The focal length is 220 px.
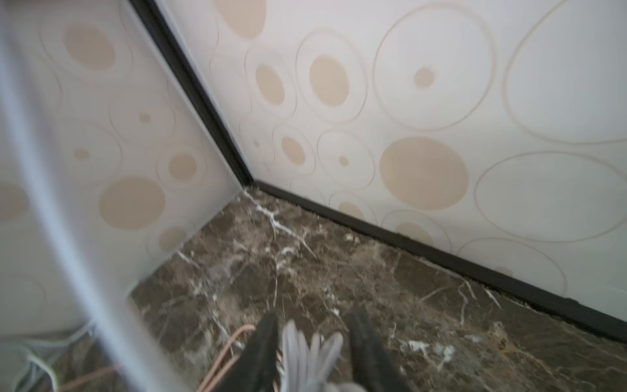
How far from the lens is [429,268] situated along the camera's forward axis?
0.943 feet

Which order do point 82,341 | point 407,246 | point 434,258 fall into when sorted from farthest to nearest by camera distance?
point 82,341 → point 407,246 → point 434,258

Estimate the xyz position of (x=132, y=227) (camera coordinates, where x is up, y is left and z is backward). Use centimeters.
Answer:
(-6.3, 36.8, -44.5)

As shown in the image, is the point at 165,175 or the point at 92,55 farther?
the point at 165,175

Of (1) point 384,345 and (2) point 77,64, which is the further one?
(2) point 77,64

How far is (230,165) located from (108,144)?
0.23 m

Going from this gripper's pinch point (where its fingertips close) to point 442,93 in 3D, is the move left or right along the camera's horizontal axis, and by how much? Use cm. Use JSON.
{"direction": "right", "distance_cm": 12.2}

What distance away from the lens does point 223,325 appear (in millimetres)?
313

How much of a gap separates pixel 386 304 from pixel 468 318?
0.279 feet

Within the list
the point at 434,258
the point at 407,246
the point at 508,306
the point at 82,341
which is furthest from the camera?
the point at 82,341

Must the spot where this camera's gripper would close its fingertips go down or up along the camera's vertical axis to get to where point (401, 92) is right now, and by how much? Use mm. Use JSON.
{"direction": "up", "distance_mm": 148}

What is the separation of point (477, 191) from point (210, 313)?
0.39 metres

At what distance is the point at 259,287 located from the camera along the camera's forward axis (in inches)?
13.42

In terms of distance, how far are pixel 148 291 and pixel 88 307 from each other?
0.461ft

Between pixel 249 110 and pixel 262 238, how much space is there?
0.23 m

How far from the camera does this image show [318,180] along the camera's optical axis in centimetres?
41.7

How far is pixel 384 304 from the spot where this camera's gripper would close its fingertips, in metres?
0.22

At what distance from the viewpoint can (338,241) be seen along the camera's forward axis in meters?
0.36

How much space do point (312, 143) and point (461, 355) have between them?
310mm

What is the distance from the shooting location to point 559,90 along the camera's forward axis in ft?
0.52

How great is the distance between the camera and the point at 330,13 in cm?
22.0

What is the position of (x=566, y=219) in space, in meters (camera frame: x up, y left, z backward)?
(-0.022, -0.239, -0.206)

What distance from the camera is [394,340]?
0.805 feet

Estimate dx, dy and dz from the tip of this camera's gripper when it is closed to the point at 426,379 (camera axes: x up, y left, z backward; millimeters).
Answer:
(-121, -113, -122)

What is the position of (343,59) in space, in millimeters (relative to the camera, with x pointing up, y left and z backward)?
(139, -33, -242)

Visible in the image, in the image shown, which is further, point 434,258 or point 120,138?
point 120,138

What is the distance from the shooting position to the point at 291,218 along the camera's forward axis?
0.42m
